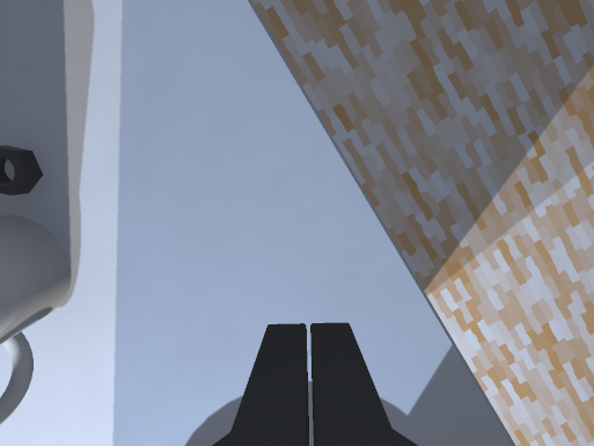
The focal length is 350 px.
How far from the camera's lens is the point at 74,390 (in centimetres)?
24.1

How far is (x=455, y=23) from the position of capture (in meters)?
0.825

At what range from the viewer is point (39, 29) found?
7.76 inches

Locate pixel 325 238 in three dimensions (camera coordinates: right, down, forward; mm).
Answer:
(18, 9, 218)

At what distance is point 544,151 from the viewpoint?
34.62 inches

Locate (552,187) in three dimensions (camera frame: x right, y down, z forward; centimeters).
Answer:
(66.6, -9.3, 89.7)

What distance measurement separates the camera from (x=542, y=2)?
81.3 centimetres

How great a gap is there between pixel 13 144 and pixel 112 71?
0.075 m

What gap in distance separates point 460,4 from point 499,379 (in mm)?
1008

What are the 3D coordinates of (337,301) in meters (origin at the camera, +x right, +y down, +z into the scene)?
(0.026, 0.051, 0.226)

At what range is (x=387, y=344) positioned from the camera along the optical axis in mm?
232

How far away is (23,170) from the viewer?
199 mm

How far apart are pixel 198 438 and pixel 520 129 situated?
968 mm

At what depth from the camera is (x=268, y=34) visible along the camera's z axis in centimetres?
19.6

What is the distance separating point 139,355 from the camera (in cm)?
23.5
